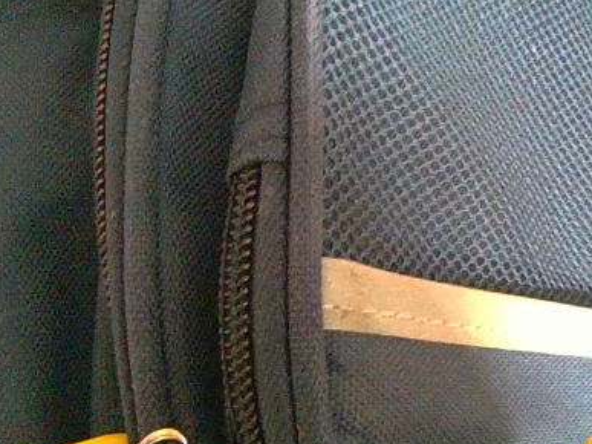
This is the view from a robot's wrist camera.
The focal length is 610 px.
> How far back from the lens is the fabric @ x=484, y=179? No need to be exact. Use a full sentence.
The fabric @ x=484, y=179 lies at roughly 97 mm from the camera.
> Are the camera and the spot at x=421, y=106 more than 160 mm apart? True or false?
false
> what is distance of the spot at x=253, y=205 to the camera
No need to be exact. Use a full sentence.
From the lens, the spot at x=253, y=205 is about 82 mm away.
> The spot at x=242, y=374 and the fabric @ x=484, y=179: distance? No need to be exact. Use a full sentence.
The straight-line distance between the spot at x=242, y=374 and the fabric @ x=484, y=179 is 49 mm.
